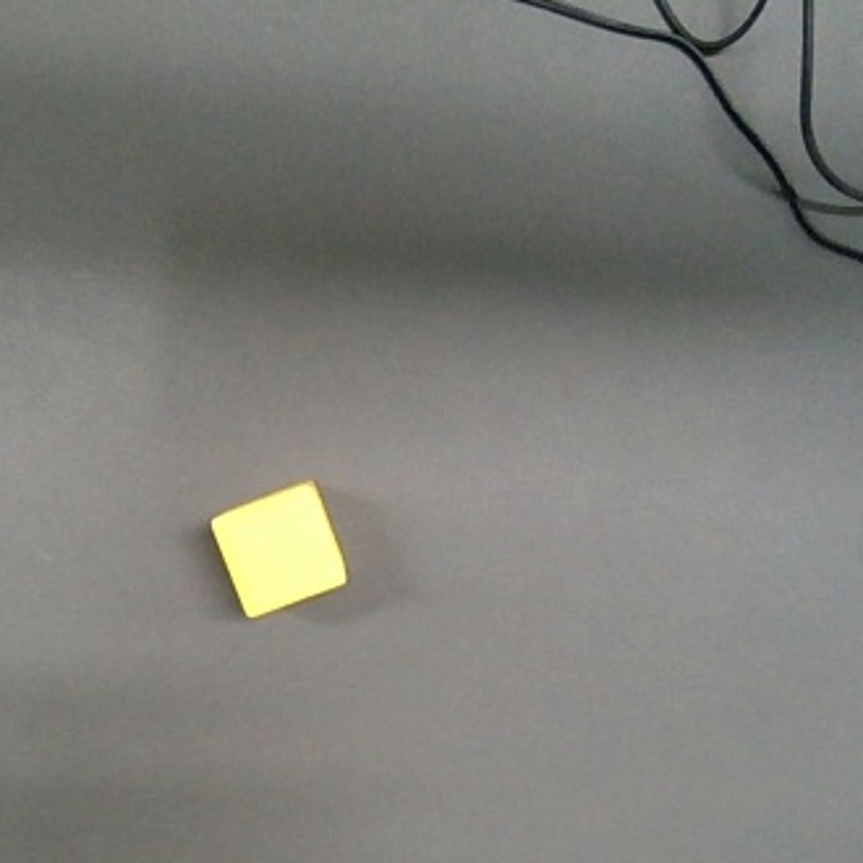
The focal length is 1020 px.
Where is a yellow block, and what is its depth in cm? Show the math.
Pixel: (278, 542)
Endpoints: (261, 497), (298, 601)
Span in pixels = sqrt((298 - 261)**2 + (601 - 497)**2) = 110 px
Real span ~ 5.1 cm
Distance = focal length * real span / span in pixels = 1020 * 5.1 / 110 = 47.3 cm
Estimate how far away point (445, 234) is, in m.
0.501
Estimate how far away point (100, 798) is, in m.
0.542
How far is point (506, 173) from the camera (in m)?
0.496
